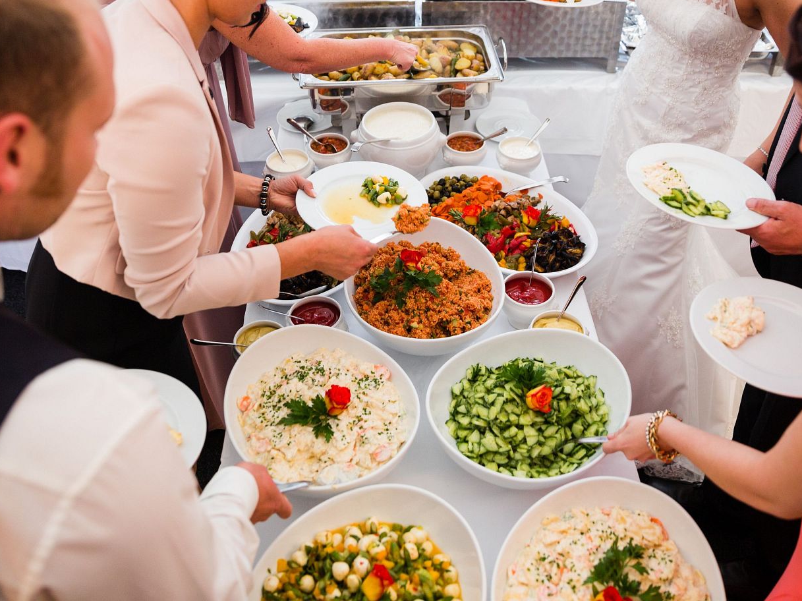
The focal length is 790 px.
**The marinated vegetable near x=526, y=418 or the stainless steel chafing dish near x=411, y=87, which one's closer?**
the marinated vegetable

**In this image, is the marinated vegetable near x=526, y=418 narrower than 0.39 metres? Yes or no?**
yes

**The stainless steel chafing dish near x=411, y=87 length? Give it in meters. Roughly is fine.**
0.6 metres

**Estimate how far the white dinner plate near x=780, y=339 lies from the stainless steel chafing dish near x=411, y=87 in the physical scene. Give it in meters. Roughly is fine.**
1.1 metres

